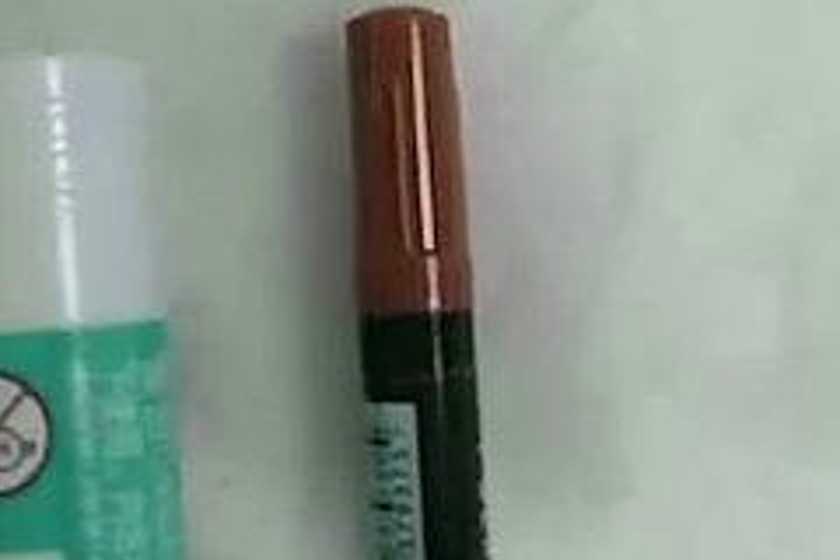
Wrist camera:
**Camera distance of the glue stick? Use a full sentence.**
The glue stick has a depth from the camera of 12.6cm.

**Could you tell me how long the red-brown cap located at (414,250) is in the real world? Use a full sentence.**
The maximum extent of the red-brown cap located at (414,250) is roughly 2.6cm.

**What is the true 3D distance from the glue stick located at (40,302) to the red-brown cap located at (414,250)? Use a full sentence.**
In the real scene, the glue stick located at (40,302) and the red-brown cap located at (414,250) are separated by 3.1cm, point to point.

